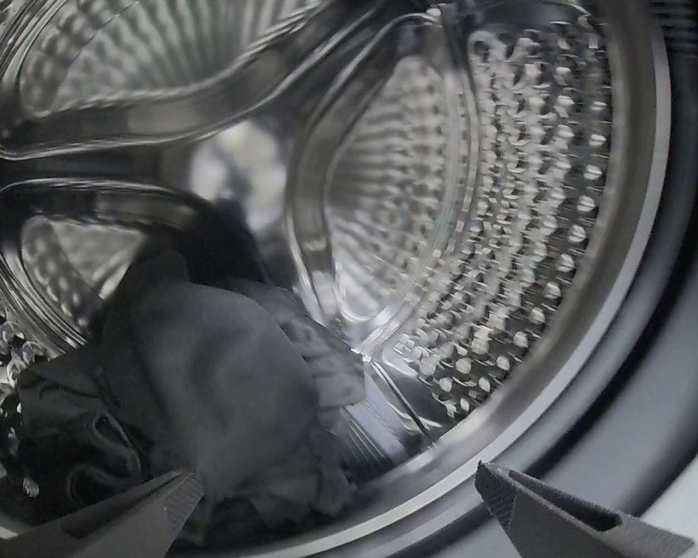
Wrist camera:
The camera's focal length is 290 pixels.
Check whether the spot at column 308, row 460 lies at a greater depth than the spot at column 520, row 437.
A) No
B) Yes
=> B) Yes
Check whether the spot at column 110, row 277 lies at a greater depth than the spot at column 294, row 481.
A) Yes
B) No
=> A) Yes
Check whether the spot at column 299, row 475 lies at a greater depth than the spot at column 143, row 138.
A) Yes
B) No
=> B) No
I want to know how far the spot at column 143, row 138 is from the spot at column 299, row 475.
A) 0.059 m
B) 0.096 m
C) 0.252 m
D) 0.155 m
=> C) 0.252 m
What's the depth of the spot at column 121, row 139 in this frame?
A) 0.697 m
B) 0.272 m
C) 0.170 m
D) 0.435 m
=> C) 0.170 m
